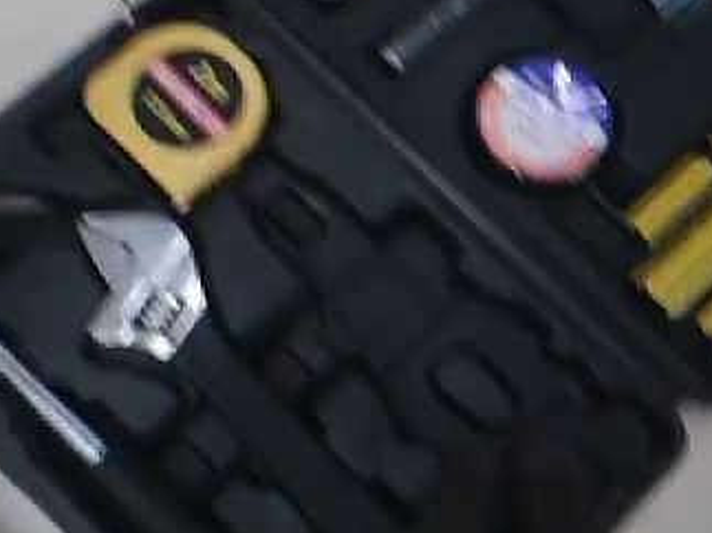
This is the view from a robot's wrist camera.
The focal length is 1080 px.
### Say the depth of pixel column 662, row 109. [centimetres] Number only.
41.4

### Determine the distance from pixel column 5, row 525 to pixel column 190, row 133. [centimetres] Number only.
15.7

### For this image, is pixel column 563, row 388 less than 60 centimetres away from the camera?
yep

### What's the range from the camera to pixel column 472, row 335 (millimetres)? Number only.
406

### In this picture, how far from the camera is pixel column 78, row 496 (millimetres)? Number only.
392

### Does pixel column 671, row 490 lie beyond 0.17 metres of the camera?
yep

